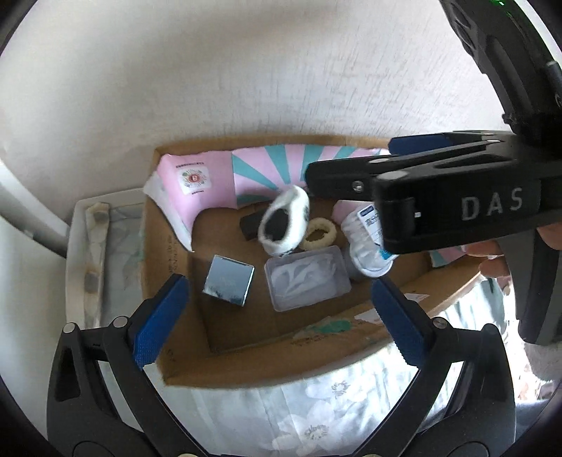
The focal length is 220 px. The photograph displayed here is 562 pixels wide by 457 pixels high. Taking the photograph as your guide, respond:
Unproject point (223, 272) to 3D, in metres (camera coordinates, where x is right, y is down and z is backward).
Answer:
(-0.052, 0.043, -0.190)

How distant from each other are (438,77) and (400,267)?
0.215m

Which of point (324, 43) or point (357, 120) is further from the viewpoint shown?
point (357, 120)

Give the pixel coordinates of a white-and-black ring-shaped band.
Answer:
[285,221]

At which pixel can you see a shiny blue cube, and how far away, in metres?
(228,280), 0.188 metres

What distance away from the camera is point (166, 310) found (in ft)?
0.266

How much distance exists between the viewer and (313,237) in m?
0.218

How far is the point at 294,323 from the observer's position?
0.182 m

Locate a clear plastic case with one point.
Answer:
(307, 281)

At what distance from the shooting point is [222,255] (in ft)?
0.660

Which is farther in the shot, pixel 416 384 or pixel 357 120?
pixel 357 120

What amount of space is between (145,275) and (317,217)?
0.176 m

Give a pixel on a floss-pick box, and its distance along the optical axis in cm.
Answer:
(365,246), 16.3 cm

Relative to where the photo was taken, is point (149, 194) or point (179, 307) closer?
point (179, 307)

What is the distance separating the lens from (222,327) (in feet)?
0.567

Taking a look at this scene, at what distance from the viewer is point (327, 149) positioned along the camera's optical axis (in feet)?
0.646

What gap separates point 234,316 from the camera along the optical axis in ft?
0.585

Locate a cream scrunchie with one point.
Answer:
(320,239)

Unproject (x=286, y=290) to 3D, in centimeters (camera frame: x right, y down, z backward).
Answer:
(0.5, 5.8, -18.7)

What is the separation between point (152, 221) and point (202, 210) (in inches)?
3.29

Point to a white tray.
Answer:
[88, 246]

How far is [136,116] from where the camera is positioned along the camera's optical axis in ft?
0.446

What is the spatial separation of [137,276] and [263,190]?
6.17 inches
